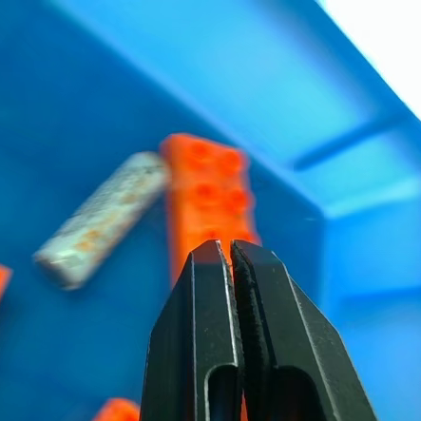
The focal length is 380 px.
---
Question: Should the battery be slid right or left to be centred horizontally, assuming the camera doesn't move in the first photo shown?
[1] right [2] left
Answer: 1

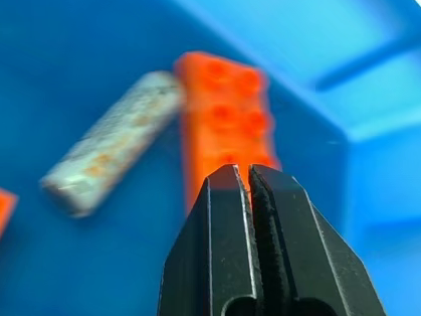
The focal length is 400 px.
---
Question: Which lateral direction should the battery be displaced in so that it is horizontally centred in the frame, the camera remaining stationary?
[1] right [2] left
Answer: 1

